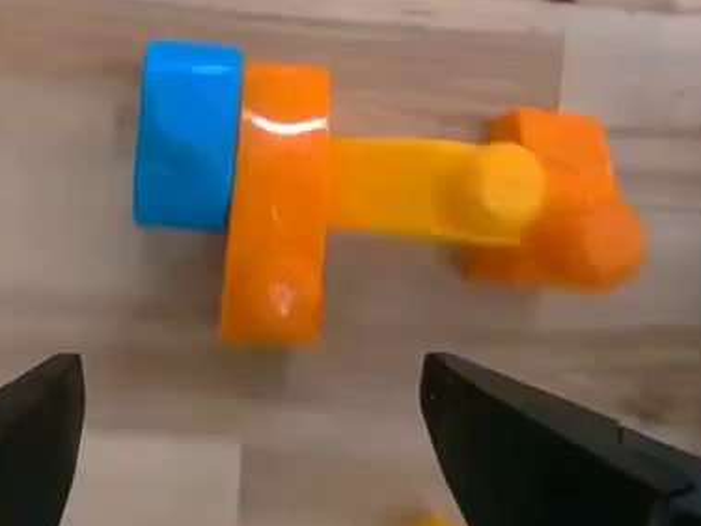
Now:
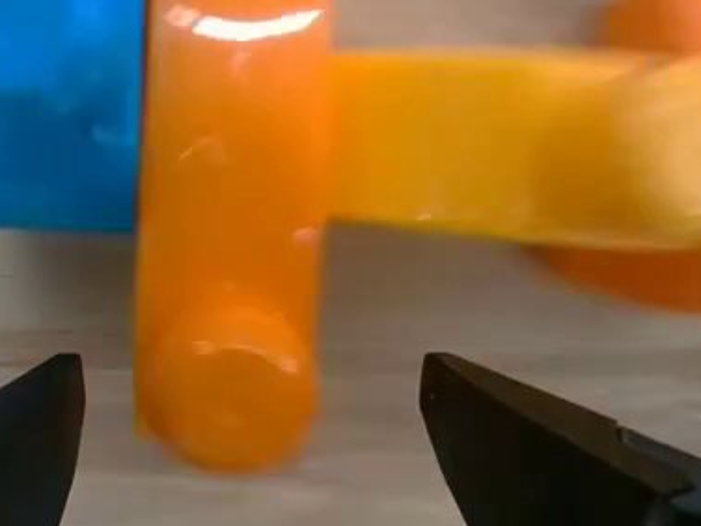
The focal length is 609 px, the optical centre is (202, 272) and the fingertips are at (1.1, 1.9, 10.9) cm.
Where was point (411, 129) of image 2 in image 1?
[374, 174]
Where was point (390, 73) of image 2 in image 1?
[365, 146]
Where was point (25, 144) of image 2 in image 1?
[183, 175]
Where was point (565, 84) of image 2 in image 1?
[448, 156]
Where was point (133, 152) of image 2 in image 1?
[229, 185]
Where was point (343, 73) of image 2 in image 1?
[340, 150]
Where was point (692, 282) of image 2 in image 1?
[526, 268]
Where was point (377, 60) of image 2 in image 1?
[358, 140]
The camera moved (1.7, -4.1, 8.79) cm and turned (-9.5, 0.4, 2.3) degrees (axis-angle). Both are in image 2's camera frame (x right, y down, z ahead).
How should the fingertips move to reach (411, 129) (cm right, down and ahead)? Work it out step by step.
In image 1: (374, 174)
Lens distortion: small
With the camera's turn undone = (374, 174) rotated by (9.5, -0.4, -2.3) degrees = (370, 60)
Disparity in y = 60 - 129 = -69 px
Pixels from centre = 60 - 272 = -212 px
Depth = (focal length × move down - pixels from centre × move ahead) / disparity = (609 × (-4.1) - (-212) × 8.79) / (-69) = (-2496.9 - (-1863.48)) / (-69) = -633.42 / (-69) = 9.2 cm
Right of the camera = (x - centre x) × depth / focal length = (411 - 202) × 9.2 / 609 = 3.2 cm
Down from the camera = (y - centre y) × depth / focal length = (129 - 272) × 9.2 / 609 = -2.2 cm
Offset = (right, down, depth) - fingertips = (3.2, -2.2, 9.2) - (1.1, 1.9, 10.9) = (2.1, -4.1, -1.7) cm
Is that point where the fingertips would close? no
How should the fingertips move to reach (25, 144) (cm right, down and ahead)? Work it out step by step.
In image 1: (183, 175)
Lens distortion: small
With the camera's turn undone = (183, 175) rotated by (9.5, -0.4, -2.3) degrees = (172, 69)
Disparity in x = 172 - 25 = 147 px
Pixels from centre = 172 - 202 = -30 px
Depth = (focal length × move right - pixels from centre × move ahead) / disparity = (609 × 1.7 - (-30) × 8.79) / 147 = (1035.3 - (-263.7)) / 147 = 1299 / 147 = 8.8 cm
Right of the camera = (x - centre x) × depth / focal length = (25 - 202) × 8.8 / 609 = -2.6 cm
Down from the camera = (y - centre y) × depth / focal length = (144 - 272) × 8.8 / 609 = -1.8 cm
Offset = (right, down, depth) - fingertips = (-2.6, -1.8, 8.8) - (1.1, 1.9, 10.9) = (-3.7, -3.7, -2.1) cm
Is that point where the fingertips would close? no
